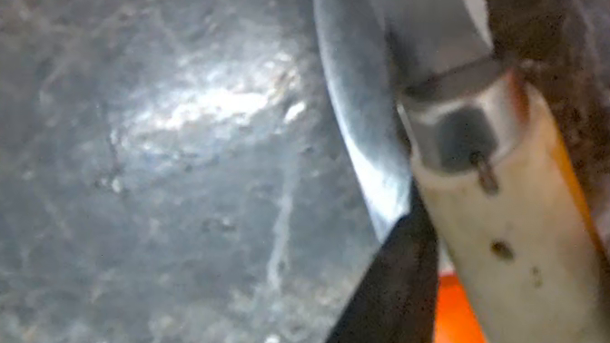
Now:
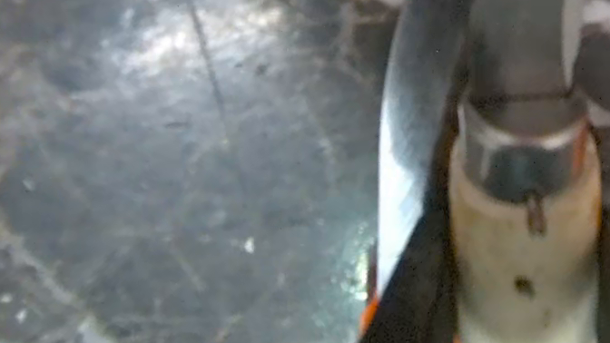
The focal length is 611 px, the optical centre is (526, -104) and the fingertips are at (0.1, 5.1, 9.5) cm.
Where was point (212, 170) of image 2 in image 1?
[70, 93]
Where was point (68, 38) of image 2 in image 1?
out of view
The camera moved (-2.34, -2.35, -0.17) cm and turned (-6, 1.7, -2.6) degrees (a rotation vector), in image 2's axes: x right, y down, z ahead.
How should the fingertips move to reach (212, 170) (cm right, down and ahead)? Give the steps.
Match in image 1: (70, 93)
Lens distortion: small
With the camera's turn undone = (70, 93) rotated by (6, -1.7, 2.6) degrees = (47, 7)
Shift in x = 47 - 212 = -165 px
Pixels from centre = 47 - 526 = -479 px
Depth = (focal length · move right - pixels from centre · move ahead) / shift = (611 · (-2.34) - (-479) · (-0.17)) / (-165) = (-1429.74 - 81.43) / (-165) = -1511.17 / (-165) = 9.2 cm
Right of the camera ≈ -4.7 cm
Down from the camera ≈ 3.8 cm
From the fingertips = (right, down, depth) - fingertips = (-4.7, 3.8, 9.2) - (0.1, 5.1, 9.5) = (-4.8, -1.3, -0.3) cm
Between the fingers? maybe
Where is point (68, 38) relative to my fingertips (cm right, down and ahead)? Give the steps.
Match in image 1: out of view, so can't triangulate
Estimated depth ≈ 7.9 cm
Right of the camera ≈ -6.0 cm
Down from the camera ≈ 1.7 cm
From the fingertips = (right, down, depth) - fingertips = (-6.0, 1.7, 7.9) - (0.1, 5.1, 9.5) = (-6.1, -3.4, -1.6) cm
Between the fingers? no
